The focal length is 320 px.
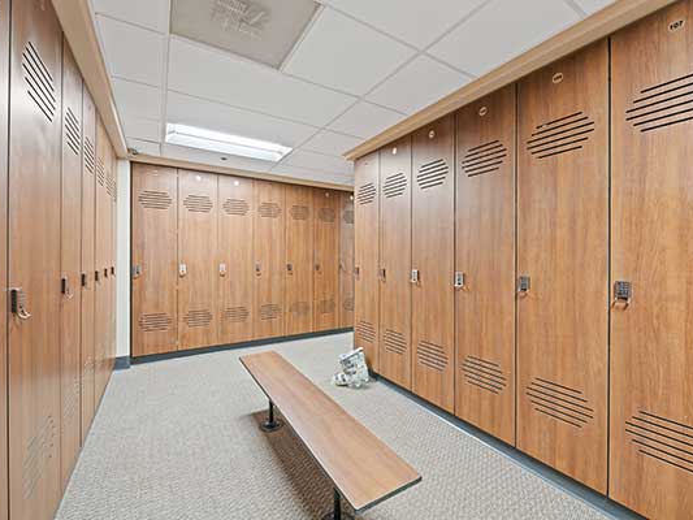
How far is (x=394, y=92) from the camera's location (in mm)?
2601

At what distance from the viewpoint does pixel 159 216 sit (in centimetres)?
457

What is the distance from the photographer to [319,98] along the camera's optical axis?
8.87ft

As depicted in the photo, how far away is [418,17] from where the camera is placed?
1783mm

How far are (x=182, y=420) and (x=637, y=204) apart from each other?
12.3 feet

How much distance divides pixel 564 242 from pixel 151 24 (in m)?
2.83

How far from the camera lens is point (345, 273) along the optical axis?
6290mm

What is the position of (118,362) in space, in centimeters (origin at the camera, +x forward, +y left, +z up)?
(427, 299, -134)

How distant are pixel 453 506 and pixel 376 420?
43.1 inches

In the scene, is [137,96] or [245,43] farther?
[137,96]

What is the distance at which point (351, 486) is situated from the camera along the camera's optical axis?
4.75 ft

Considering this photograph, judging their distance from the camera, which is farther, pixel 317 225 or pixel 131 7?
pixel 317 225

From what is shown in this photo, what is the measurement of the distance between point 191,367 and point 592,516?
14.1 ft

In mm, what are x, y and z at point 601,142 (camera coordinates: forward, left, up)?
(1896, -1516, 699)

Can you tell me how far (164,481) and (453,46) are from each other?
3.36 m

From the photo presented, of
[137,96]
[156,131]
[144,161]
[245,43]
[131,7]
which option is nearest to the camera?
[131,7]

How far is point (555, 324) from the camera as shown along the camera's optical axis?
2.12 meters

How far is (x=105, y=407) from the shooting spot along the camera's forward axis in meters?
3.15

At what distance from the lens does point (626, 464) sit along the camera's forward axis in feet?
5.82

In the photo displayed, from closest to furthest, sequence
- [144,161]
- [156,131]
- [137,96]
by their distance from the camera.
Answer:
1. [137,96]
2. [156,131]
3. [144,161]

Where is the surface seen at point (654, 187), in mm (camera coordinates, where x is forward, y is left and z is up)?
(1689, -1636, 383)

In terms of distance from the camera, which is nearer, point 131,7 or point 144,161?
point 131,7

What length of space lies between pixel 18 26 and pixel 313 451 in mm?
2281
